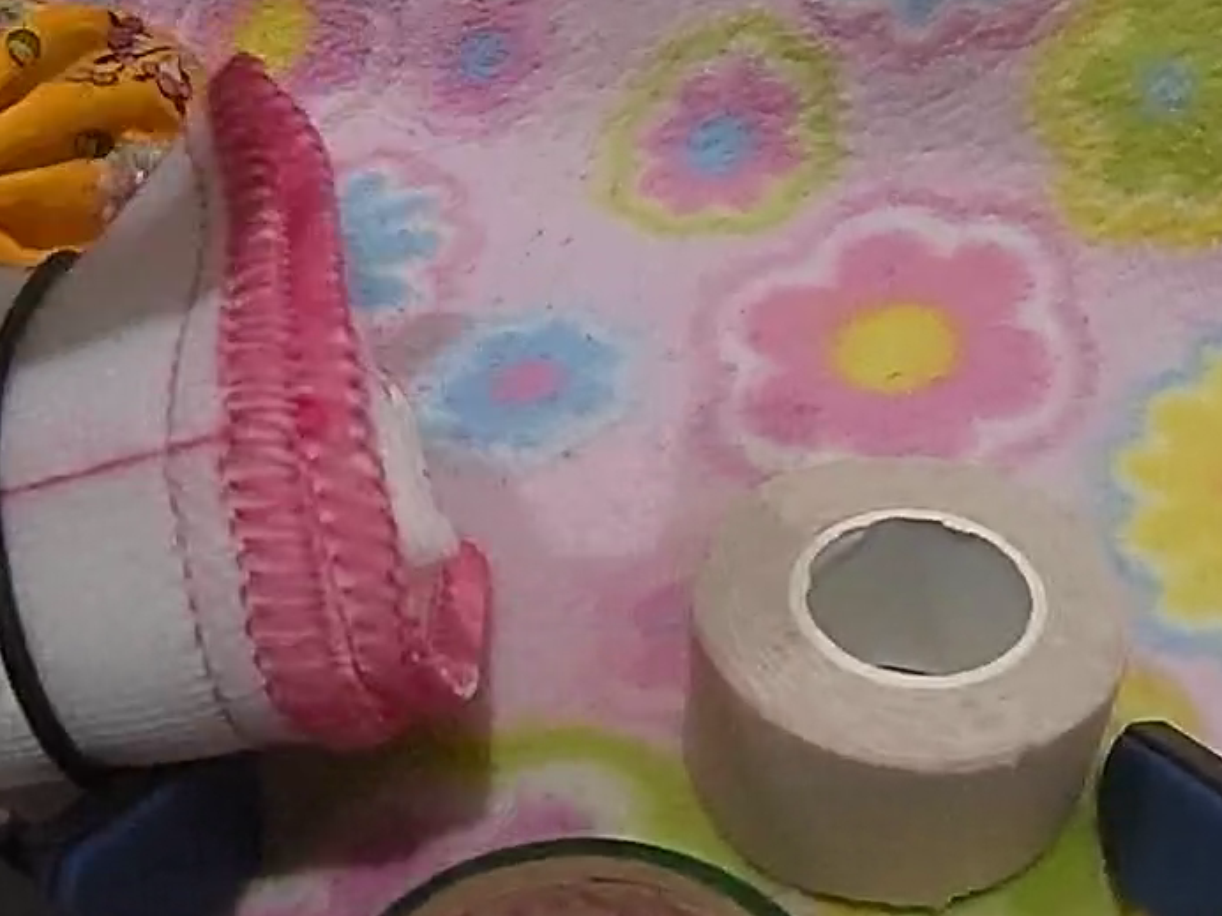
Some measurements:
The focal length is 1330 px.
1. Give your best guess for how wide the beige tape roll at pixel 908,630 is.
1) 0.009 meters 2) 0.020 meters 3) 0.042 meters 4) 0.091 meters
3
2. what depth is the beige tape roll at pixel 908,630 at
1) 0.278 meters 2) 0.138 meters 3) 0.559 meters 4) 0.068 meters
2
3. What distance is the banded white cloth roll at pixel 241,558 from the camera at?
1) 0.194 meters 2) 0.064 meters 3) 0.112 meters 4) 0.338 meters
3
